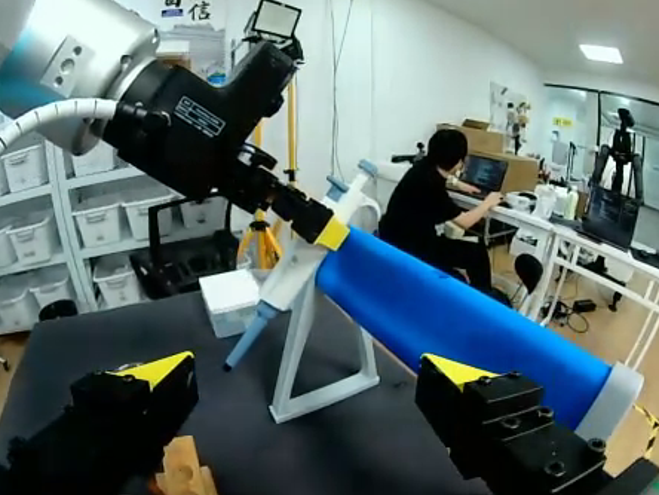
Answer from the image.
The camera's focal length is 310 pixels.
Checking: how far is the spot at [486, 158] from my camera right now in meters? It's roughly 1.90 metres from the lens.
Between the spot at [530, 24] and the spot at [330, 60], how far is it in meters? They're about 2.62 metres apart.
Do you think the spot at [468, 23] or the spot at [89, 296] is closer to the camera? Pretty sure it's the spot at [89, 296].
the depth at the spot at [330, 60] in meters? Roughly 2.28 metres.
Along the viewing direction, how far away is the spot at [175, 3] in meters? Somewhere near 1.53 metres.
